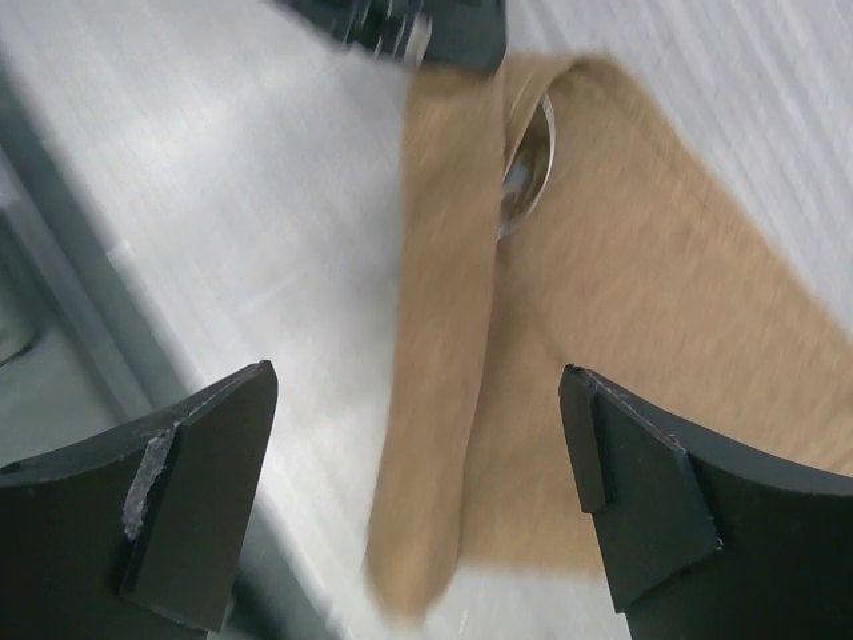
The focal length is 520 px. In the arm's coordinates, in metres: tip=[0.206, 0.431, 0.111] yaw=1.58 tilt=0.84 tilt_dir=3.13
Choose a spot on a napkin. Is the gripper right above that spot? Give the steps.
Napkin: pixel (447, 334)
Where the gripper would land: (417, 353)
Error right in the picture ≈ 0.014 m
Error up in the picture ≈ 0.009 m
Picture right, in the arm's axes = (cos(yaw), sin(yaw)) = (cos(1.58), sin(1.58)) = (-0.009, 1.000)
Picture up, in the arm's axes = (-sin(yaw), cos(yaw)) = (-1.000, -0.009)
Move = error right × picture right + error up × picture up = 0.014 × (-0.009, 1.000) + 0.009 × (-1.000, -0.009) = (-0.009, 0.014) m
Target = tip + move = (0.206, 0.431) + (-0.009, 0.014) = (0.197, 0.445) m
Length of the move = √((-0.009)² + 0.014²) = 0.017 m
Lined up (within 0.02 m)? 0.017 < 0.02, so yes
